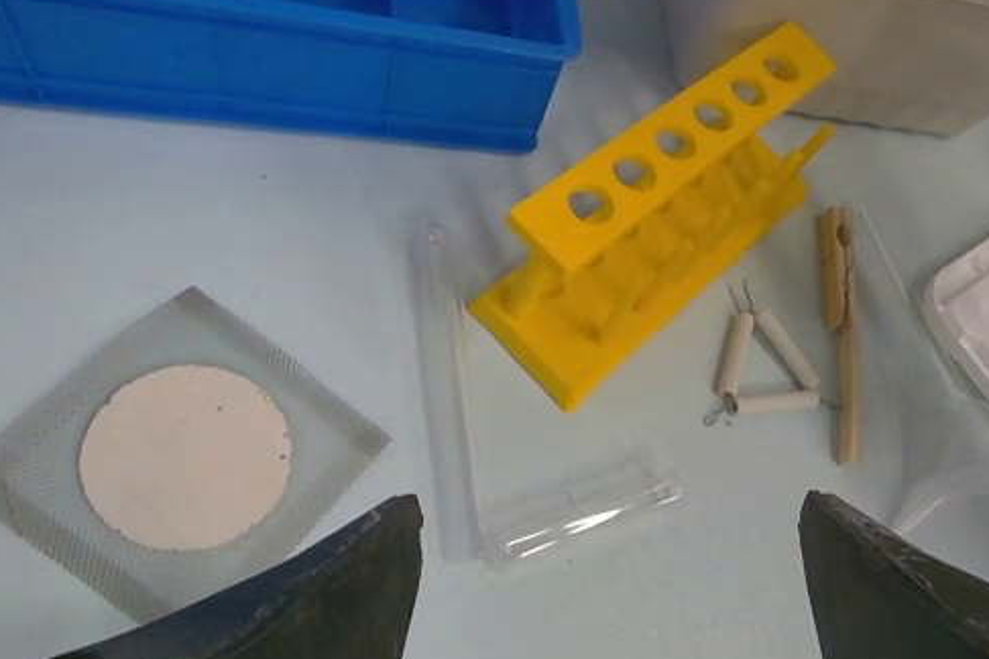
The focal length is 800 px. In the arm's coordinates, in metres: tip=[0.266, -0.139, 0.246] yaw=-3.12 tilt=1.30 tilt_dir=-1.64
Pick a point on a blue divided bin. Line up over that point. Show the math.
Blue divided bin: pixel (194, 45)
Spot straight below the gripper: (449, 641)
Gap right in the image ≈ -0.144 m
Gap up in the image ≈ 0.250 m
Image right, in the arm's axes = (cos(yaw), sin(yaw)) = (cos(-3.12), sin(-3.12)) = (-1.000, -0.022)
Image up, in the arm's axes = (-sin(yaw), cos(yaw)) = (0.022, -1.000)
Move = gap right · image right + gap up · image up = -0.144 · (-1.000, -0.022) + 0.250 · (0.022, -1.000) = (0.149, -0.247) m
New position = tip + move = (0.266, -0.139) + (0.149, -0.247) = (0.415, -0.386) m
Length of the move = √(0.149² + (-0.247)²) = 0.288 m
Already lined up (within 0.02 m)? 0.288 ≥ 0.02, so no
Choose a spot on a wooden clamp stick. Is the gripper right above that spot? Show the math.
Wooden clamp stick: pixel (837, 222)
Spot straight below the gripper: (449, 641)
Gap right in the image ≈ 0.228 m
Gap up in the image ≈ 0.270 m
Image right, in the arm's axes = (cos(yaw), sin(yaw)) = (cos(-3.12), sin(-3.12)) = (-1.000, -0.022)
Image up, in the arm's axes = (-sin(yaw), cos(yaw)) = (0.022, -1.000)
Move = gap right · image right + gap up · image up = 0.228 · (-1.000, -0.022) + 0.270 · (0.022, -1.000) = (-0.222, -0.275) m
New position = tip + move = (0.266, -0.139) + (-0.222, -0.275) = (0.044, -0.414) m
Length of the move = √((-0.222)² + (-0.275)²) = 0.353 m
Lined up (within 0.02 m)? 0.353 ≥ 0.02, so no
